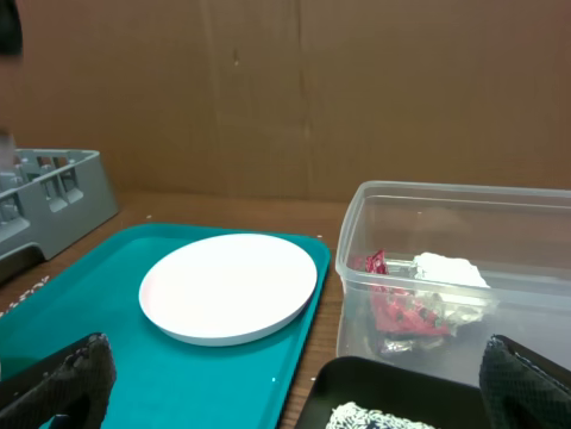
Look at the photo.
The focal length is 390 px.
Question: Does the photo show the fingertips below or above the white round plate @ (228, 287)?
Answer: below

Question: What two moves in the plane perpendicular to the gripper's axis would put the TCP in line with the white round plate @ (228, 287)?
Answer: left 74 millimeters, down 176 millimeters

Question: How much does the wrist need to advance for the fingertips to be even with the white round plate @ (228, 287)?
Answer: approximately 274 millimeters

